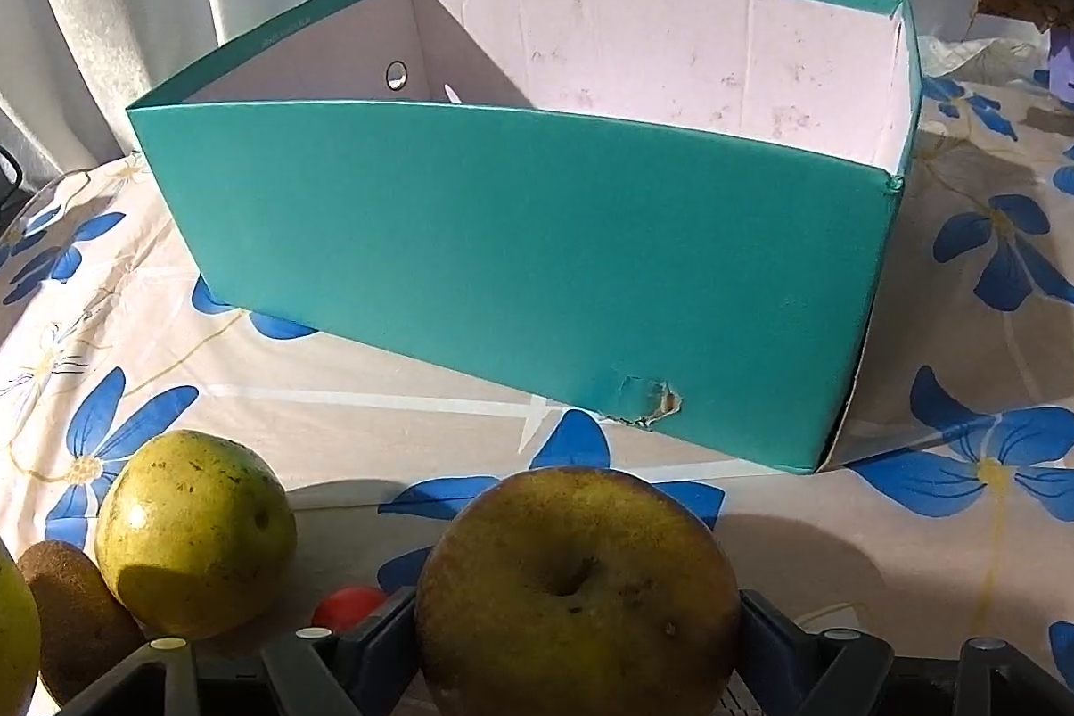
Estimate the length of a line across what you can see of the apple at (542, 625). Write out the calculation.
Real span ≈ 5.8 cm
Edges: (416, 625), (736, 625)
Apparent span = 736 − 416 = 320 px
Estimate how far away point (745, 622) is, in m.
0.118
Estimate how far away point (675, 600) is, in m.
0.111
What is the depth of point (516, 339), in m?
0.212
